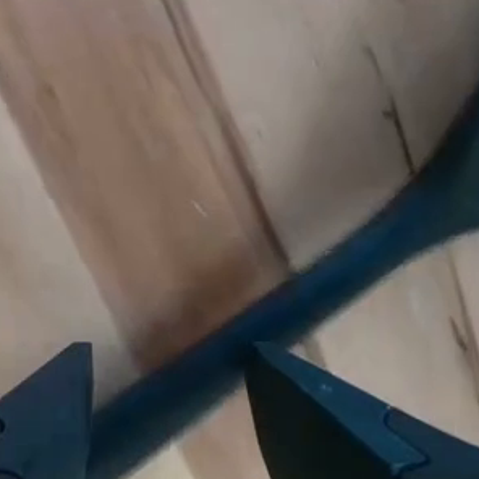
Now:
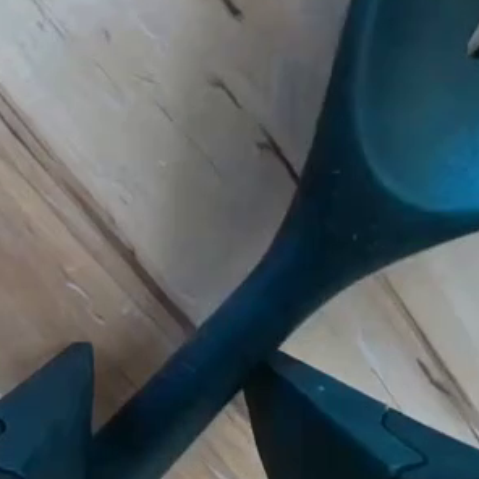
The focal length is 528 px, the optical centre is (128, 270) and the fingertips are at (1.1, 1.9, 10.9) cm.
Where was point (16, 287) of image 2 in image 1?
[147, 196]
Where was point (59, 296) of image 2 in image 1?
[181, 212]
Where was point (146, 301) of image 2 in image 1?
[253, 230]
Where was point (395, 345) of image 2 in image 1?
[438, 300]
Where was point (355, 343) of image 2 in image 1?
[407, 293]
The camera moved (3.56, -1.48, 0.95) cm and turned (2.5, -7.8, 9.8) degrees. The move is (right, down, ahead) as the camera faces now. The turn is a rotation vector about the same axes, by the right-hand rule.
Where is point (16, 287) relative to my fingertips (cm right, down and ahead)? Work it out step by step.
Match in image 1: (147, 196)
Lens distortion: small
Without the rotation = (147, 196) rotated by (-2.5, 7.8, -9.8) degrees = (208, 210)
Disparity in x = 208 − 16 = 192 px
Pixels from centre = 208 − 128 = 80 px
Depth = (focal length × move right − pixels from centre × move ahead) ÷ disparity = (528 × 3.56 − 80 × 0.95) ÷ 192 = (1879.68 − 76) ÷ 192 = 1803.68 ÷ 192 = 9.4 cm
Right of the camera = (x − centre x) × depth ÷ focal length = (16 − 128) × 9.4 ÷ 528 = -2.0 cm
Down from the camera = (y − centre y) × depth ÷ focal length = (287 − 270) × 9.4 ÷ 528 = 0.3 cm
From the fingertips = (right, down, depth) − fingertips = (-2.0, 0.3, 9.4) − (1.1, 1.9, 10.9) = (-3.1, -1.6, -1.5) cm
Between the fingers? no
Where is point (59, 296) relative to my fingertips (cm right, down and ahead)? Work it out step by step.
Match in image 1: (181, 212)
Lens distortion: small
Without the rotation = (181, 212) rotated by (-2.5, 7.8, -9.8) degrees = (245, 220)
Disparity in x = 245 − 59 = 186 px
Pixels from centre = 245 − 128 = 117 px
Depth = (focal length × move right − pixels from centre × move ahead) ÷ disparity = (528 × 3.56 − 117 × 0.95) ÷ 186 = (1879.68 − 111.15) ÷ 186 = 1768.53 ÷ 186 = 9.5 cm
Right of the camera = (x − centre x) × depth ÷ focal length = (59 − 128) × 9.5 ÷ 528 = -1.2 cm
Down from the camera = (y − centre y) × depth ÷ focal length = (296 − 270) × 9.5 ÷ 528 = 0.5 cm
From the fingertips = (right, down, depth) − fingertips = (-1.2, 0.5, 9.5) − (1.1, 1.9, 10.9) = (-2.3, -1.4, -1.4) cm
Between the fingers? maybe
